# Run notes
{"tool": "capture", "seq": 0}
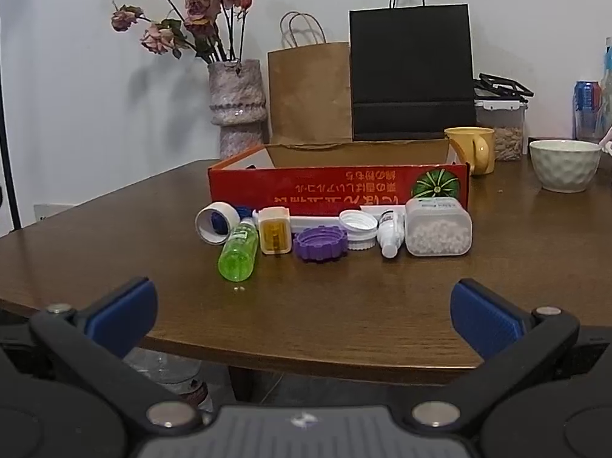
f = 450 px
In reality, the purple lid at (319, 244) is 5.4 cm wide.
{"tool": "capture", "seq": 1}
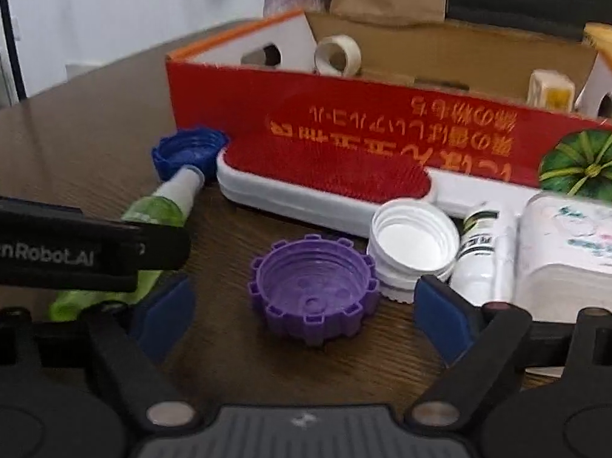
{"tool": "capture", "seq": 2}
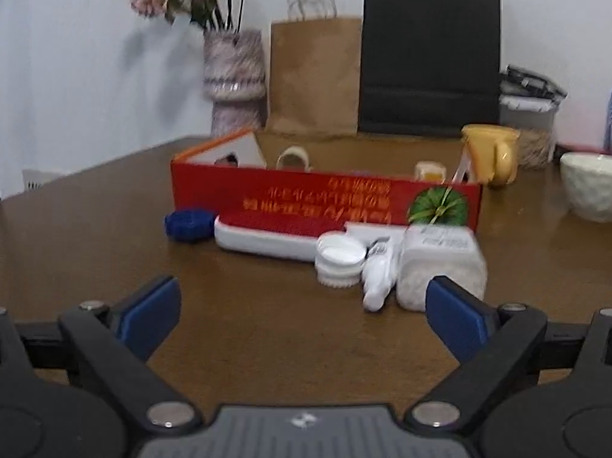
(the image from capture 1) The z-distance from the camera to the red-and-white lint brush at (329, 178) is 24.7 cm.
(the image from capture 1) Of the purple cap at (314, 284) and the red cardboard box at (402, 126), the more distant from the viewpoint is the red cardboard box.
